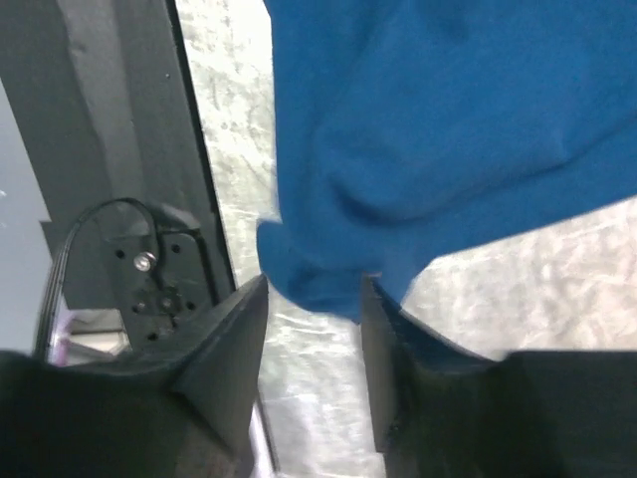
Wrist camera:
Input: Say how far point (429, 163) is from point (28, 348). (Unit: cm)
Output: about 32.3 centimetres
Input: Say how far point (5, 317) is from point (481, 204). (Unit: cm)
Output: about 34.7 centimetres
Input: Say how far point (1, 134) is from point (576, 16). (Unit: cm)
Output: about 33.8 centimetres
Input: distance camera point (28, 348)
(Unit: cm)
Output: about 29.8 centimetres
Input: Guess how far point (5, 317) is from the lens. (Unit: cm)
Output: about 29.2 centimetres
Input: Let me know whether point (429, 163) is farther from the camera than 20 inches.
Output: nope
